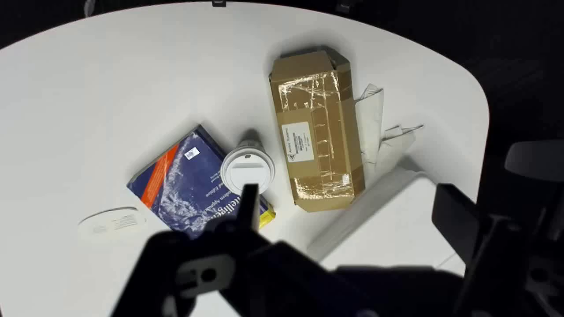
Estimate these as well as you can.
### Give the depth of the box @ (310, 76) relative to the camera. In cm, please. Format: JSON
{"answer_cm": 55.9}

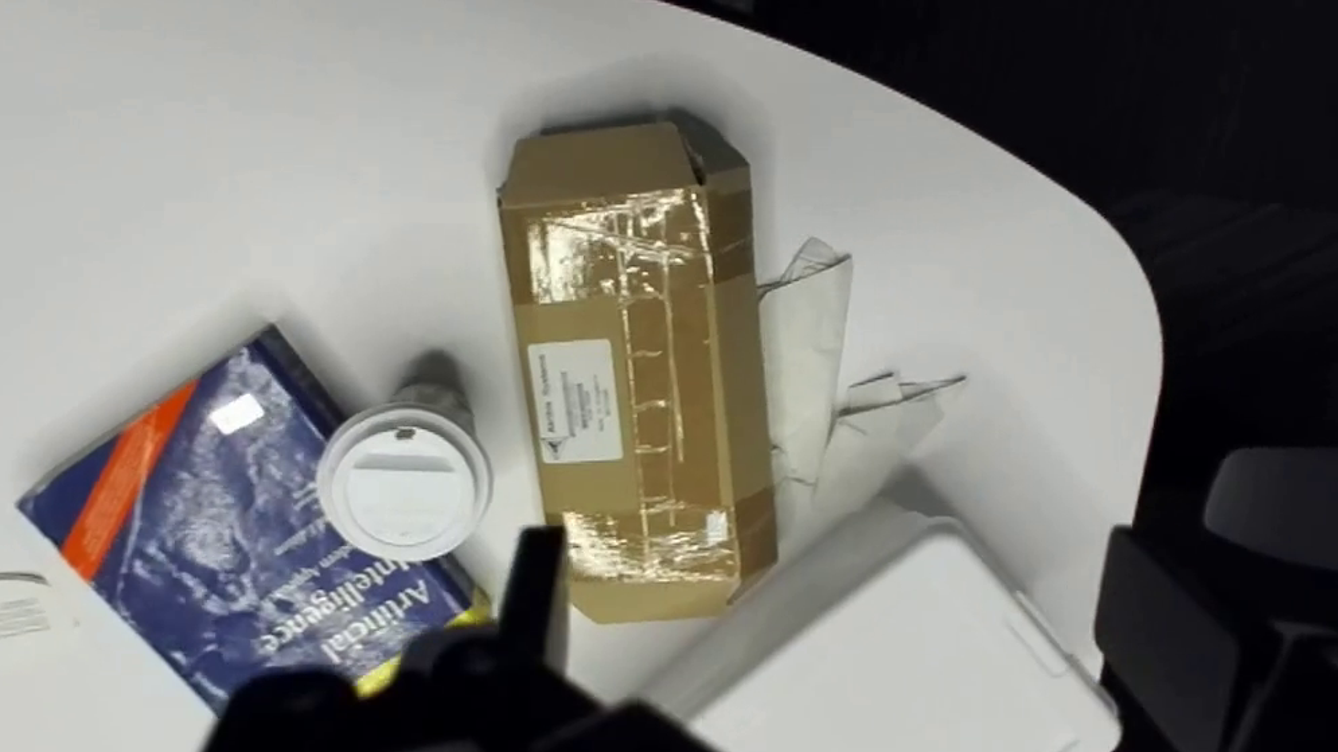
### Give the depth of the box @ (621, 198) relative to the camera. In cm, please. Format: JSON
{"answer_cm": 54.7}

